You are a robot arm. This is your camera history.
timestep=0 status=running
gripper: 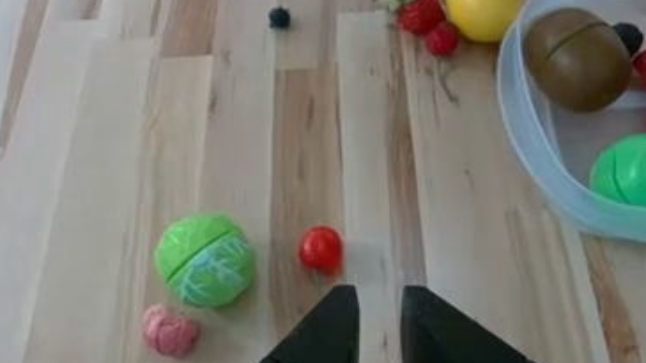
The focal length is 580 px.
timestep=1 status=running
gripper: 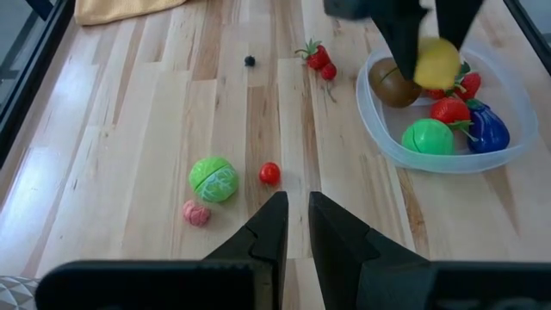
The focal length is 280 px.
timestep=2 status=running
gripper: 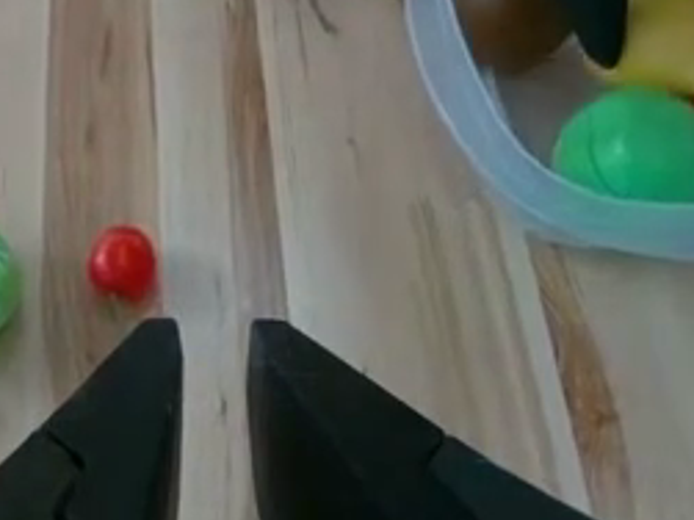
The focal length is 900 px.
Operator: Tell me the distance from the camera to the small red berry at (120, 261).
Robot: roughly 11.5 inches
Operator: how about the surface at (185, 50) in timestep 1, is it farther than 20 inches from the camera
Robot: no
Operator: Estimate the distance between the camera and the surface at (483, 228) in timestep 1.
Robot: roughly 10.8 inches
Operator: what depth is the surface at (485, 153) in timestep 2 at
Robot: roughly 12.8 inches
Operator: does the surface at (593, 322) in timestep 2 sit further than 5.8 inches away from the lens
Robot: yes
